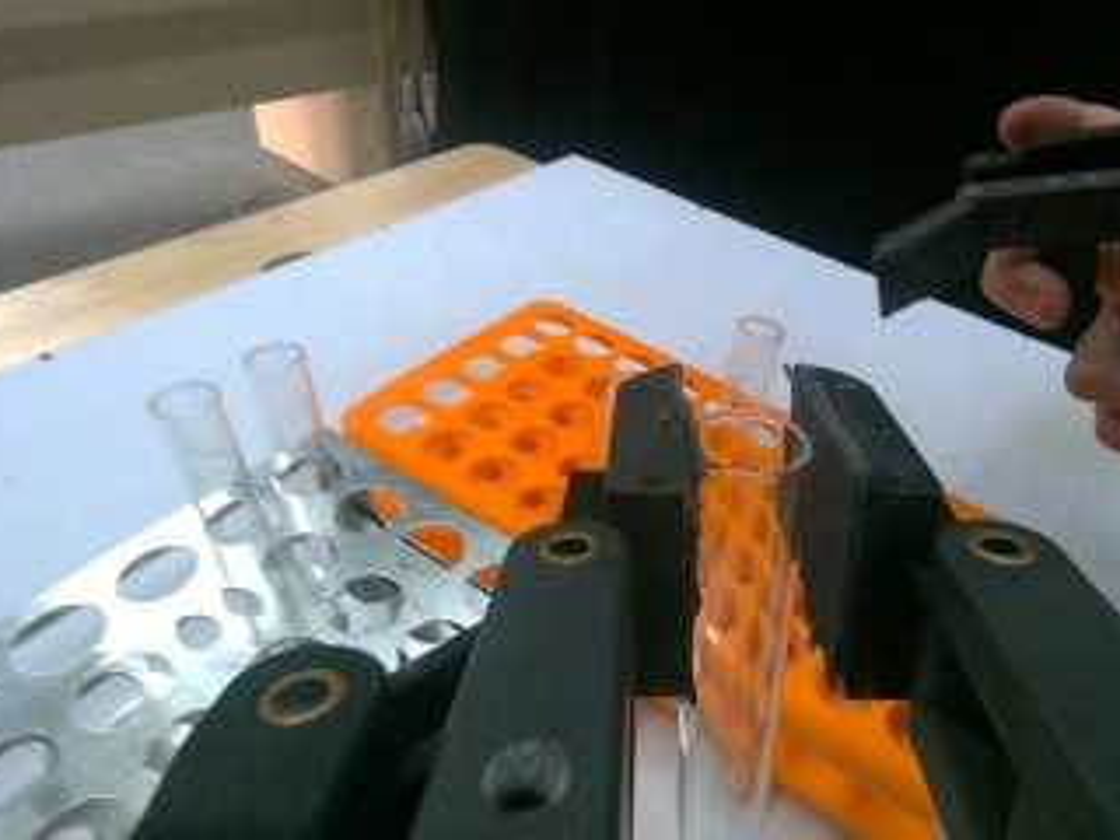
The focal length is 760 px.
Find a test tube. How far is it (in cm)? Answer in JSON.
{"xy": [183, 407], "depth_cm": 18.0}
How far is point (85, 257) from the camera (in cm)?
160.0
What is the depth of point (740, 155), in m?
1.248
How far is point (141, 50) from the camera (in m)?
1.366
